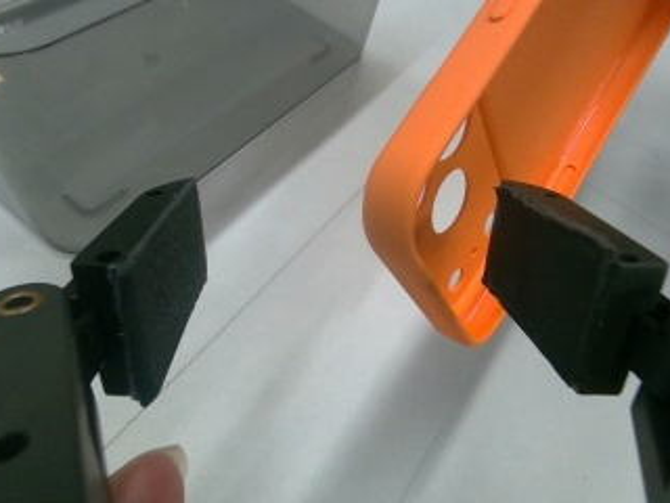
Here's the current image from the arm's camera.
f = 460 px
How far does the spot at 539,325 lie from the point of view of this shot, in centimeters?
9.5 centimeters

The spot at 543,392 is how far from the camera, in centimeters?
20.0 centimeters

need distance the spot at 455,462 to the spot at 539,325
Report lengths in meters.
0.105 meters

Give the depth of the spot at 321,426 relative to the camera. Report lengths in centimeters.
17.3 centimeters

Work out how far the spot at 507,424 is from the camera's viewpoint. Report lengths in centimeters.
18.9 centimeters

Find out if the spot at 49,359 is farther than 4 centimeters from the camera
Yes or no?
yes

